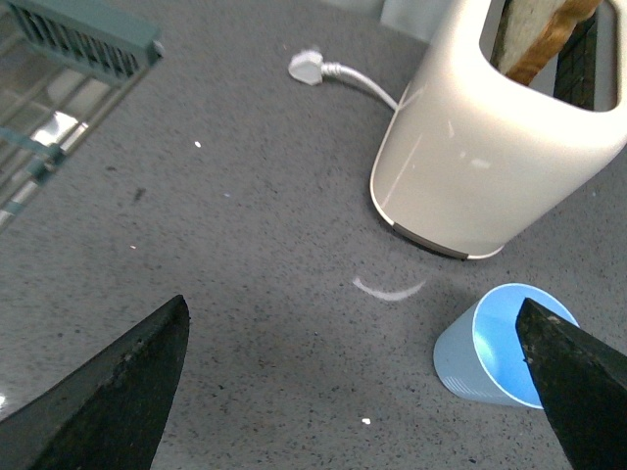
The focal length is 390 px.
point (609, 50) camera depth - 10in
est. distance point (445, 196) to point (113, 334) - 10in
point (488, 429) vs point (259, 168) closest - point (488, 429)
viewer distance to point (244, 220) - 14in
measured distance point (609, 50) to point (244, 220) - 12in
